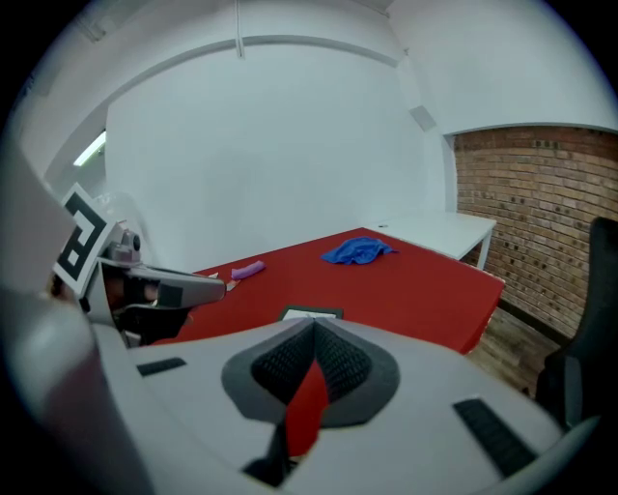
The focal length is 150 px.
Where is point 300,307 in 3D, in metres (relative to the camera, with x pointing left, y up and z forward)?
(0.029, -0.157, 0.352)

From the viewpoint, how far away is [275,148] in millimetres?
693

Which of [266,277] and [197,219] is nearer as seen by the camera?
[266,277]

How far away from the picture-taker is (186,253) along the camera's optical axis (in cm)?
70.6

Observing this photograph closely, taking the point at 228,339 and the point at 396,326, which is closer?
the point at 228,339

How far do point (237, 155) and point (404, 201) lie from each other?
1171 mm

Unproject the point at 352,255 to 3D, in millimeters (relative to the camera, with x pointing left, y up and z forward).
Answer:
(-158, -37, 553)

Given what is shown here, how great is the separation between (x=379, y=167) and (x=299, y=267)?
0.856 metres

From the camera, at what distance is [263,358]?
5.5cm

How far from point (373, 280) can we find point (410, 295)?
0.117m

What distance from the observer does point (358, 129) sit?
76.8 centimetres

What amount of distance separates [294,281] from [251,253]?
1.437 ft

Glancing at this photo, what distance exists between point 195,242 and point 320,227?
2.437 feet

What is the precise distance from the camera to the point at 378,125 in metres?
0.787

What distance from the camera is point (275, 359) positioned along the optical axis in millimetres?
62

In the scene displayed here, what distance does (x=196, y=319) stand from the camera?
363 millimetres

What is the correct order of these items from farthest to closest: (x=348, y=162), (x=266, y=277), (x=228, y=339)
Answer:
(x=348, y=162), (x=266, y=277), (x=228, y=339)

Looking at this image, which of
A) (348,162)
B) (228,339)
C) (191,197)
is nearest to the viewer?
(228,339)

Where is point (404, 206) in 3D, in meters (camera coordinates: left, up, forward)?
(-0.717, 0.310, 1.009)

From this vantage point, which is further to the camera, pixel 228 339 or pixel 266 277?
pixel 266 277

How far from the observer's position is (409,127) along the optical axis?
84.6cm

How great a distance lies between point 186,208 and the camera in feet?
2.117

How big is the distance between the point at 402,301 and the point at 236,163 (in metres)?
0.912
